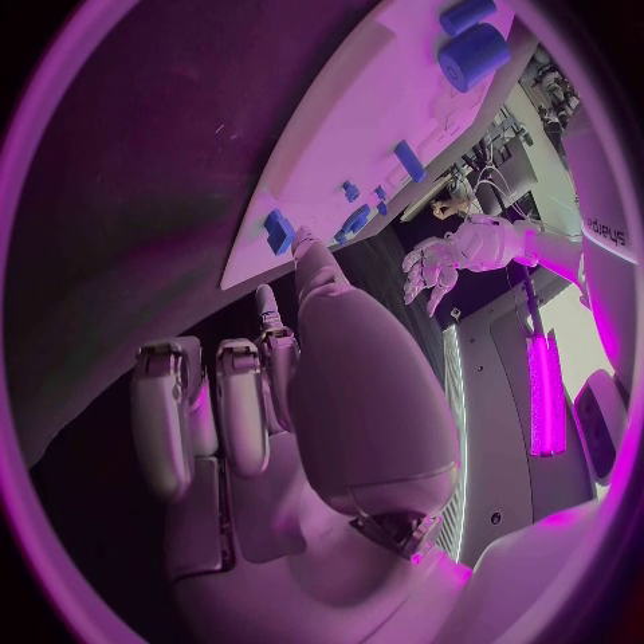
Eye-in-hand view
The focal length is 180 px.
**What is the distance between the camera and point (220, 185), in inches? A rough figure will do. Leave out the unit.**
3

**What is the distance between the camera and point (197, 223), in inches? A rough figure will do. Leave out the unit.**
4

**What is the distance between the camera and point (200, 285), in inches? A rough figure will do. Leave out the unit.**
6

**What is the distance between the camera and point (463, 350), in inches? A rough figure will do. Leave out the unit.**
78

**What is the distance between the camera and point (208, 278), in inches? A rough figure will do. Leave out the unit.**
6

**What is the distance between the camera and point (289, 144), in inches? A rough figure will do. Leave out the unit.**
3

